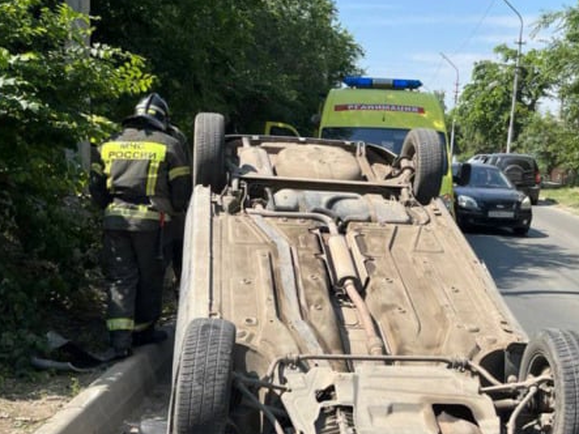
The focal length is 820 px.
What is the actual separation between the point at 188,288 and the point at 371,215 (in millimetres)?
1511

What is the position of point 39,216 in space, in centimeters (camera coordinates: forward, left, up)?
(650, 193, 0)

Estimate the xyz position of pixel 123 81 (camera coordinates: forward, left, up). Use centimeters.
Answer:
(634, 125, 102)

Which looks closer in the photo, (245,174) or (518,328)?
(518,328)

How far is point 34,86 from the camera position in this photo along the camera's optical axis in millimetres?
5619

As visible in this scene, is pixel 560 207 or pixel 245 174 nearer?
pixel 245 174

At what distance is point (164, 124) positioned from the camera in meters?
6.31

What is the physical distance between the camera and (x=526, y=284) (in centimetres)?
1068

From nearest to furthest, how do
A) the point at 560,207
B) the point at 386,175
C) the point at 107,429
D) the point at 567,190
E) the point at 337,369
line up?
the point at 337,369
the point at 107,429
the point at 386,175
the point at 560,207
the point at 567,190

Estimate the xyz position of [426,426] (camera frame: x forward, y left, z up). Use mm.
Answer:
(3300, -564, -864)

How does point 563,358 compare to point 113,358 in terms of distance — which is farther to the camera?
point 113,358

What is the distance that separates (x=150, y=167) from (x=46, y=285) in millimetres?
1187

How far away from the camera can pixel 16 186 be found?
631 centimetres

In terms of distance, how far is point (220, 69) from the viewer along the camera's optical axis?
13325 millimetres

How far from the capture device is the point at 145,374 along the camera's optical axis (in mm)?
5871

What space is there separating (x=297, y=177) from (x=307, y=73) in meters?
22.4

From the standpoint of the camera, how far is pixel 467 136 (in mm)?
69178

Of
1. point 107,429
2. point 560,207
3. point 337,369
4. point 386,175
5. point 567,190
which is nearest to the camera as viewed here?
point 337,369

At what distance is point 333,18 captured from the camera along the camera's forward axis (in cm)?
3622

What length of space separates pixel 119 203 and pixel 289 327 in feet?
7.72

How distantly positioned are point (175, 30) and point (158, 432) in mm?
9003

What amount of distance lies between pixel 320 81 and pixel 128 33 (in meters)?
17.8

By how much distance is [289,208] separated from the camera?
17.6ft
